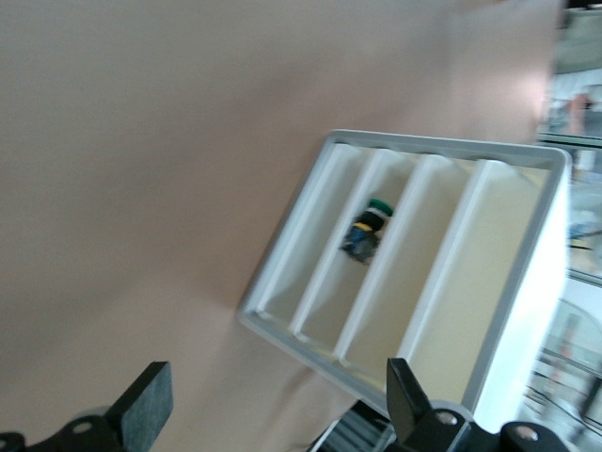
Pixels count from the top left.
- Please estimate how far the green-capped button @ (x=368, y=228) lies ahead of the gripper tips along its pointing axis.
- 282 mm.
- How far is the green-capped button @ (x=368, y=228) displaced vertically from the end effector's aim, in the end effector frame?
- 40 mm up.
- Which way must you shift to be aligned with the green-capped button @ (x=368, y=228): left or right?
- Right.
